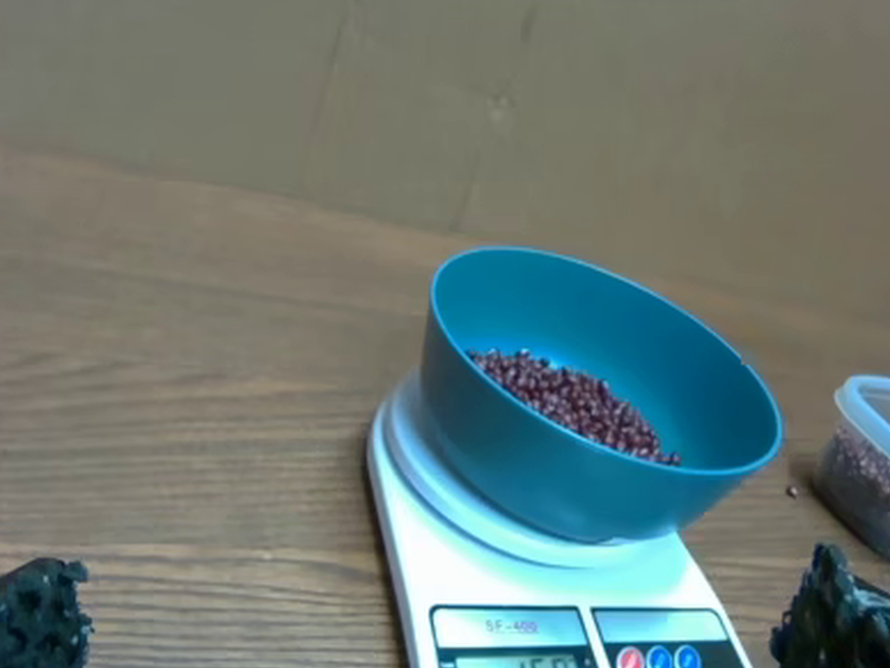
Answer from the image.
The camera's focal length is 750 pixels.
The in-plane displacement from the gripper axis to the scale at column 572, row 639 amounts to 5.0 centimeters right and 16.6 centimeters down.
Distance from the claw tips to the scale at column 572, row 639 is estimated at 22.5 centimeters.
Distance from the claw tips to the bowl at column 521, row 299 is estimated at 31.9 centimeters.
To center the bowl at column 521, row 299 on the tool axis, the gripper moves 3.9 centimeters right and 8.8 centimeters down.
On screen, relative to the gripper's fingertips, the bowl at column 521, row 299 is higher.
